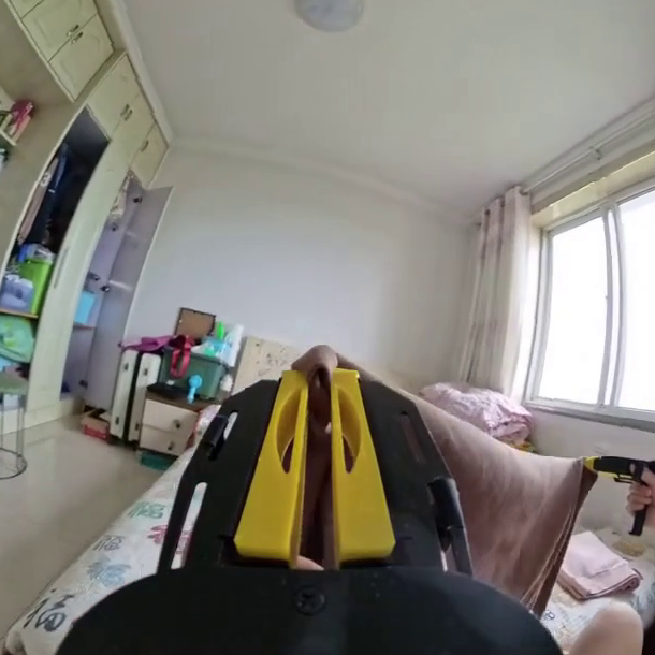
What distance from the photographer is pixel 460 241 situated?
3.84m

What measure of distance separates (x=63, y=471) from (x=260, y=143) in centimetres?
390.5

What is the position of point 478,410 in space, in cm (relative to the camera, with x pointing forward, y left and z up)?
(211.3, -117.6, -61.6)

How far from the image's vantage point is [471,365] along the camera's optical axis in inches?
120.90

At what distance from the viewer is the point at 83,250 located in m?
2.33

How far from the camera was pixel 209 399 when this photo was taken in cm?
265.1

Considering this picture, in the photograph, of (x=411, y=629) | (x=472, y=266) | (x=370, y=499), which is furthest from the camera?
(x=472, y=266)

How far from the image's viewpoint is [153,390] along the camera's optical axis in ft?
7.87

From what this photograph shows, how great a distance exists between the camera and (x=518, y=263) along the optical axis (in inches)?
112.21

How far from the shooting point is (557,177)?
2396mm

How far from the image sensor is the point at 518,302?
279.5cm

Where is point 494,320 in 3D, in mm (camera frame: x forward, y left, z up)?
(2913, -1752, 110)

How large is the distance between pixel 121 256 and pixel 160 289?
68.4 cm

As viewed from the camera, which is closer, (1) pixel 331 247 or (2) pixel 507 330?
(2) pixel 507 330

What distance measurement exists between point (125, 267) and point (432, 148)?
3659mm

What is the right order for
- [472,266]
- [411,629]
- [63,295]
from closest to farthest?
[411,629]
[63,295]
[472,266]

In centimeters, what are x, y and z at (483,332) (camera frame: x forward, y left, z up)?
(303.3, -169.0, -1.8)

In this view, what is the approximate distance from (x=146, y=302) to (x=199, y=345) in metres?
0.96

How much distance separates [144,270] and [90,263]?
65.4 cm

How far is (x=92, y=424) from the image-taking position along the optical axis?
2284 millimetres

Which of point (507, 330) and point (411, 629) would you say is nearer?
point (411, 629)

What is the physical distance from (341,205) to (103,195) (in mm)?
2685

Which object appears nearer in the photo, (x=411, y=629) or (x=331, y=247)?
(x=411, y=629)
